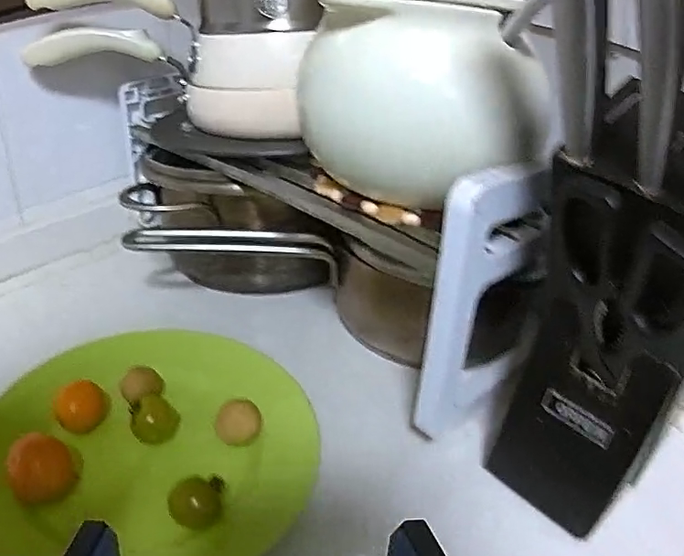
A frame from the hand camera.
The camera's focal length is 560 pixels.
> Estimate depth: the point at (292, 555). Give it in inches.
10.4
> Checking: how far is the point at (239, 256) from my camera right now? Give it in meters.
0.455
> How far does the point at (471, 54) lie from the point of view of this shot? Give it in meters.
0.268
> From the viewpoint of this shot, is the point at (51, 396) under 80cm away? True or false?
true
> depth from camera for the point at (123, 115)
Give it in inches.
19.8
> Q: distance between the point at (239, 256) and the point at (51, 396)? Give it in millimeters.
187
